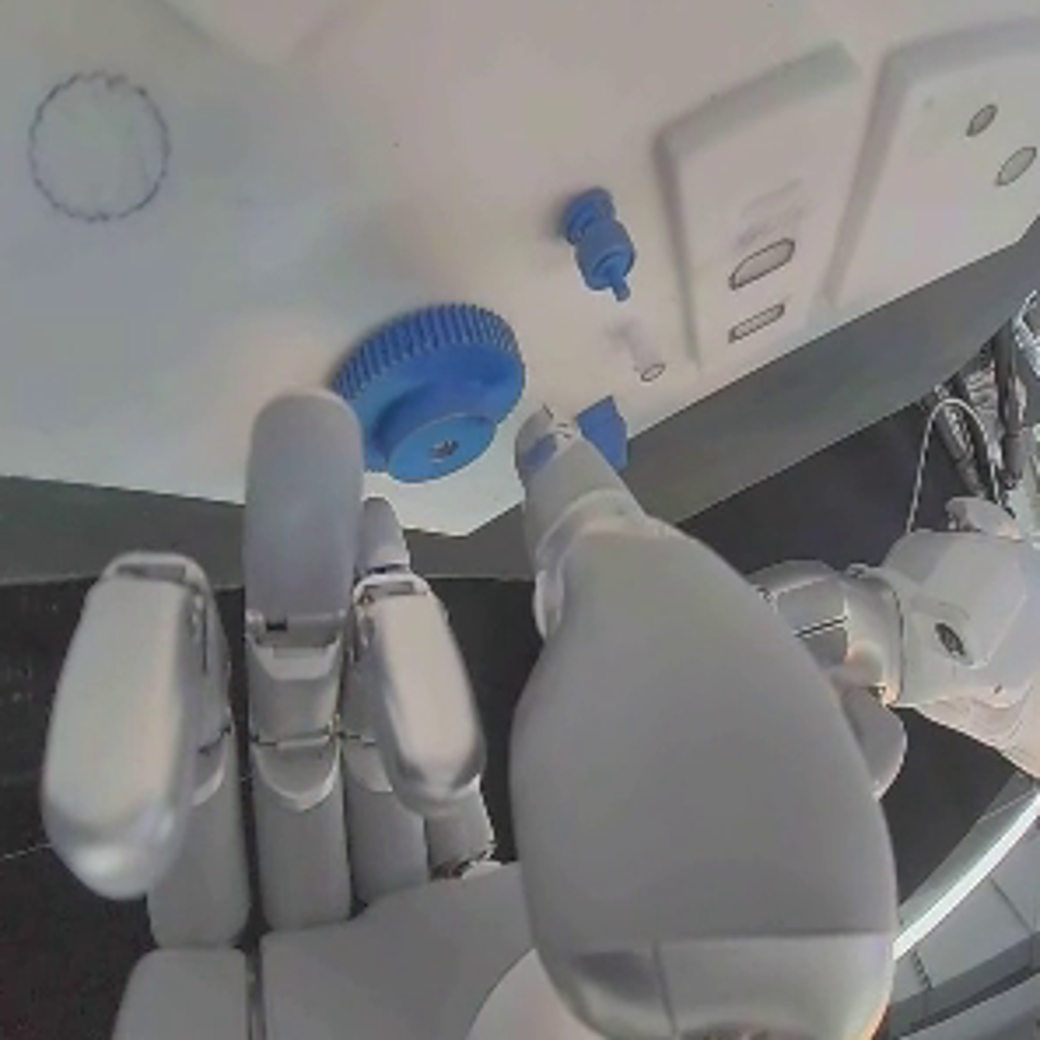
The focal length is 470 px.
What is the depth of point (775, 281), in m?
0.138
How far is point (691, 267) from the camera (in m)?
0.122
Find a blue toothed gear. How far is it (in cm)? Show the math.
Pixel: (432, 386)
Edge pixels: (404, 315), (468, 463)
Size in the image = √((468 - 404)² + (463 - 315)²) = 161 px
True size ≈ 4.6 cm
Distance from the camera = focal length · true size / size in the image = 470 · 4.6 / 161 = 13.4 cm
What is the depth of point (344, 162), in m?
0.071
